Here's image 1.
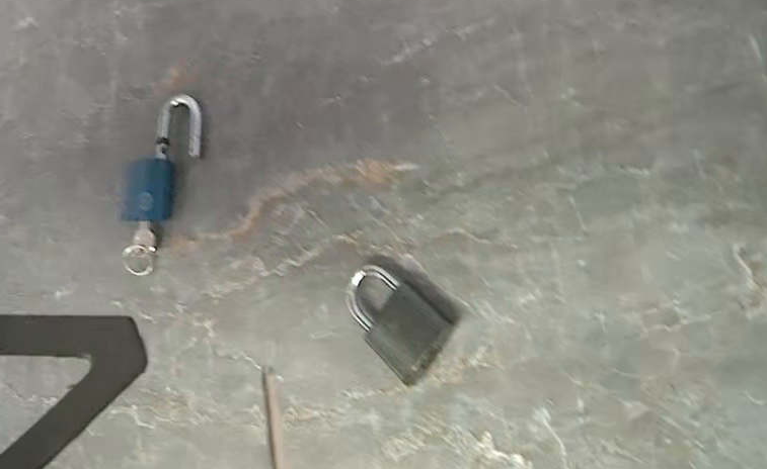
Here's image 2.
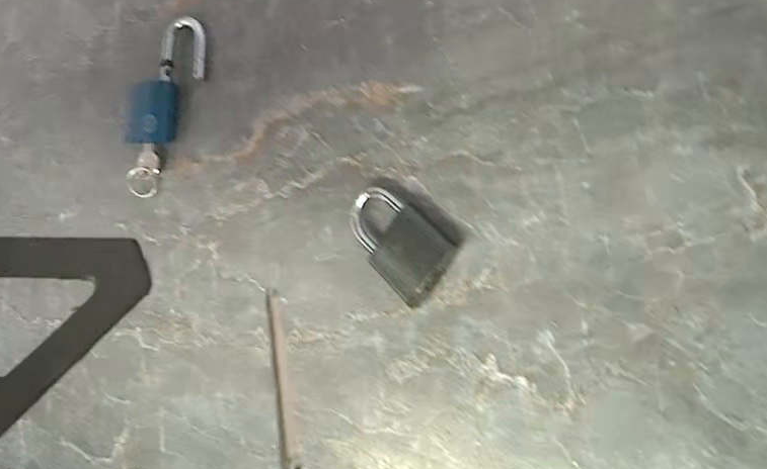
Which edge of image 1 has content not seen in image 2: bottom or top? top
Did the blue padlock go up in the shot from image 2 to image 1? no
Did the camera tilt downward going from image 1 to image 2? yes
